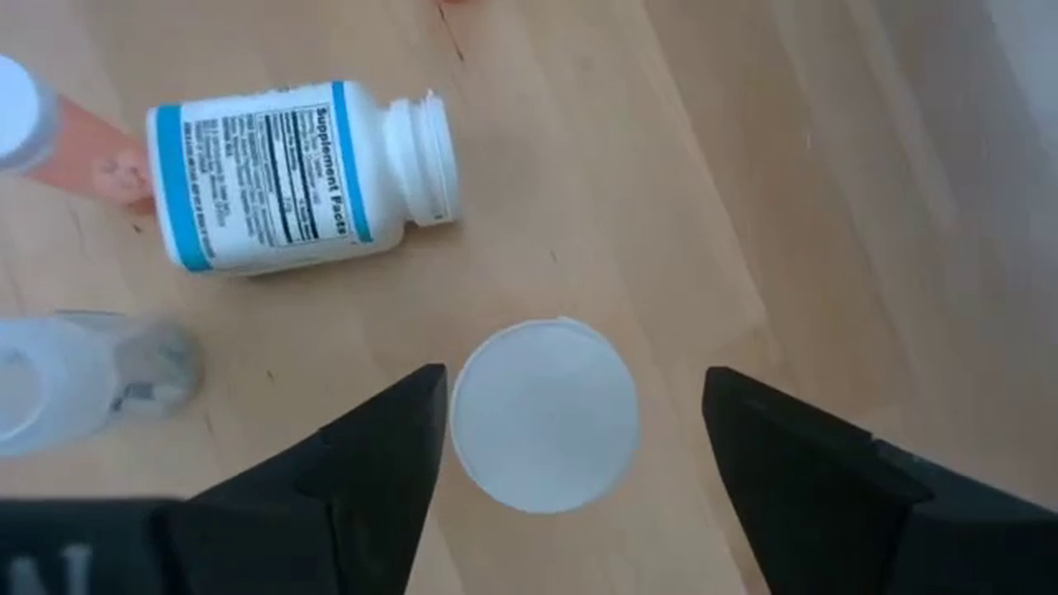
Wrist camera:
**A person stands across from the camera looking straight at it. To that person, is the pink bottle at (68, 149) on the left or right side of the white bottle at (300, 171)?**
right

**Which way, right or left in the camera view, would the pink bottle at (68, 149) need to slide to close the horizontal gap with the white bottle at (300, 171)?**
right

